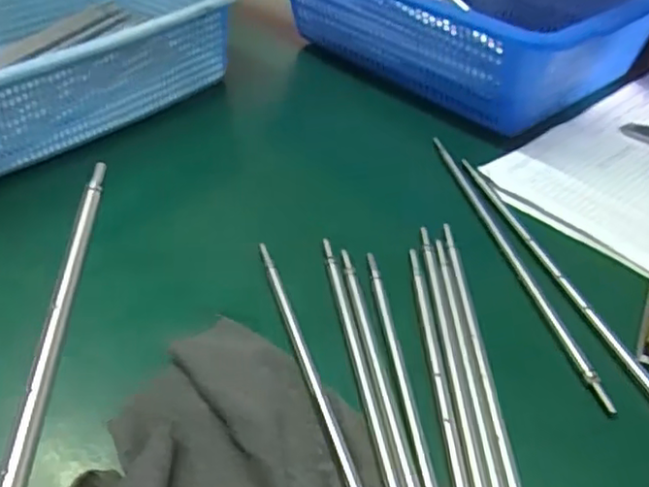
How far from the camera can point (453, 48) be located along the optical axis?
53.5 cm

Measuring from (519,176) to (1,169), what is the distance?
0.39m

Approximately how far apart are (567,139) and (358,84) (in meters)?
0.19

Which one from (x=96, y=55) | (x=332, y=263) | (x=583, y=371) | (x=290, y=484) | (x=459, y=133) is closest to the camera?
(x=290, y=484)

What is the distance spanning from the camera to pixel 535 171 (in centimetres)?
51.6

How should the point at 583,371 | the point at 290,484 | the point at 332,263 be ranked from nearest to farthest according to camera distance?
the point at 290,484 < the point at 583,371 < the point at 332,263

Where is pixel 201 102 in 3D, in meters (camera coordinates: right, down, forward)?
(-0.112, -0.129, 0.609)

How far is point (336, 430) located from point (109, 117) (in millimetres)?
329

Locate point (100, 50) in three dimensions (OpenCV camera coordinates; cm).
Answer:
(-16.1, -13.8, 48.4)

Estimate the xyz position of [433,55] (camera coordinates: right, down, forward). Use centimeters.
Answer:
(9.2, -15.9, 55.5)

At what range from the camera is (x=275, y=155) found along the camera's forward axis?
0.65 meters

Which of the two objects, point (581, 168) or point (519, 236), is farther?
point (581, 168)

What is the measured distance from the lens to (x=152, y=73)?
53.8 cm

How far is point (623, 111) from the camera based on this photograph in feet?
1.90

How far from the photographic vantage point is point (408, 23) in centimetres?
56.4

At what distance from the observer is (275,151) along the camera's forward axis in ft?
2.15

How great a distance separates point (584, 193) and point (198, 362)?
31.3cm

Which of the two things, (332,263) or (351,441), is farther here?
(332,263)

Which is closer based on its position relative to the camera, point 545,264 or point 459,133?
point 545,264

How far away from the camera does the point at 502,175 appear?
512mm

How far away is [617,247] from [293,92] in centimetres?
35.4

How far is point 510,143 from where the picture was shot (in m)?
0.53

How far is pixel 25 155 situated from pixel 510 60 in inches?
14.44
